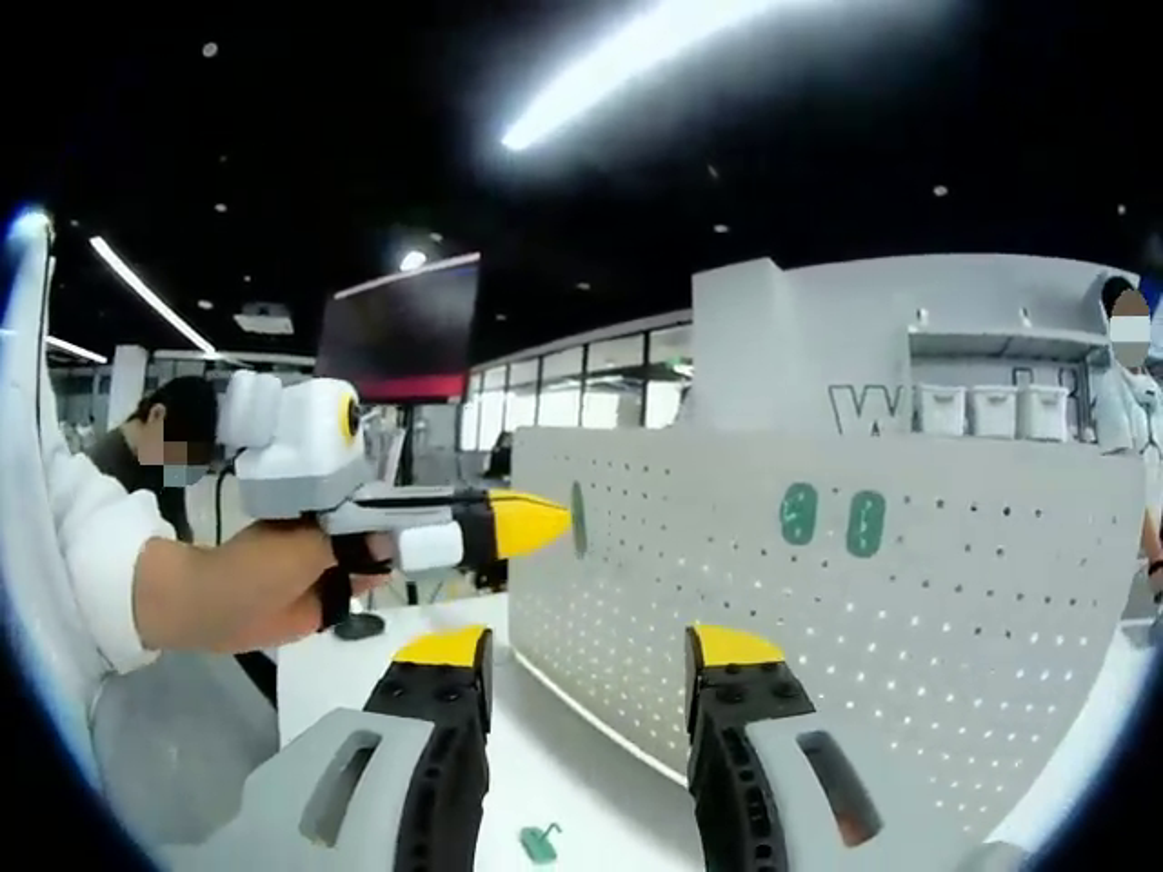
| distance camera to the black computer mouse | 53.4 cm |
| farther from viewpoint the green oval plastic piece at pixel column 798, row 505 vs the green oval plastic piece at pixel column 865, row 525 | The green oval plastic piece at pixel column 798, row 505 |
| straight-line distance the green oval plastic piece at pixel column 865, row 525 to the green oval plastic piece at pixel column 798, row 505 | 5.4 cm |
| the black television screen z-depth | 82.8 cm |
